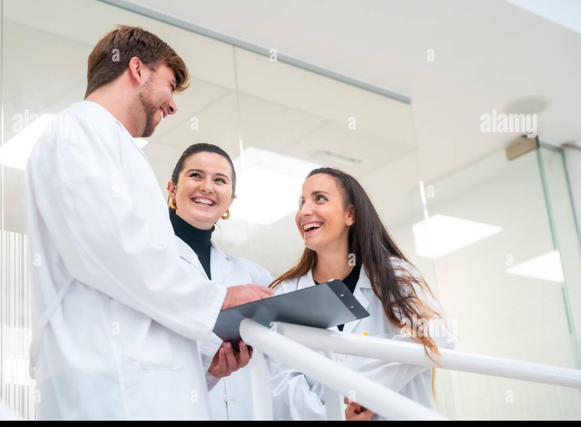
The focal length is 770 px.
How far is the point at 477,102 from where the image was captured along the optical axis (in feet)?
15.8

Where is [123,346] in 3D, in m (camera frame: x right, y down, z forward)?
(-0.32, 0.25, 1.45)

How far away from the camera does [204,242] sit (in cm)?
259

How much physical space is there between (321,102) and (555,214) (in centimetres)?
206

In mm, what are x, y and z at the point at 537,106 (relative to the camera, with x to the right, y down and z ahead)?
(1595, -691, 4996)

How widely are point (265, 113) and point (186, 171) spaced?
46.8 inches

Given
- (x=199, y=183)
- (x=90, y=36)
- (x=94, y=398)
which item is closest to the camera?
(x=94, y=398)

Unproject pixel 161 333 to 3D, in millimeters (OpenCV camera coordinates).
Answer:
(-254, 236, 1503)

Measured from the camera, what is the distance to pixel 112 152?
1.60 m

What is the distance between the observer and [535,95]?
4834 millimetres

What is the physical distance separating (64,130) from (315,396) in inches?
38.2

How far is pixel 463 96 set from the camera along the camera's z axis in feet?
15.5

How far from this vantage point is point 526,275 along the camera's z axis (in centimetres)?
529

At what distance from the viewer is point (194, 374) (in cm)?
153

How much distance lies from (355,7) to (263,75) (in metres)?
0.59

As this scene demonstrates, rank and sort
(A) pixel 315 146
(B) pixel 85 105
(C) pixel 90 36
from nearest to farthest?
(B) pixel 85 105 < (C) pixel 90 36 < (A) pixel 315 146

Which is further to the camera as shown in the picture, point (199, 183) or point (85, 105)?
point (199, 183)

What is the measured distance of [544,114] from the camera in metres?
5.11

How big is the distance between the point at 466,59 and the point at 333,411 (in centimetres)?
335

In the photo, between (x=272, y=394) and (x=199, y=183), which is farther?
(x=199, y=183)

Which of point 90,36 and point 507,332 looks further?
point 507,332

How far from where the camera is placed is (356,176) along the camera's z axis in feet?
14.2

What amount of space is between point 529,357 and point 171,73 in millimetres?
3916
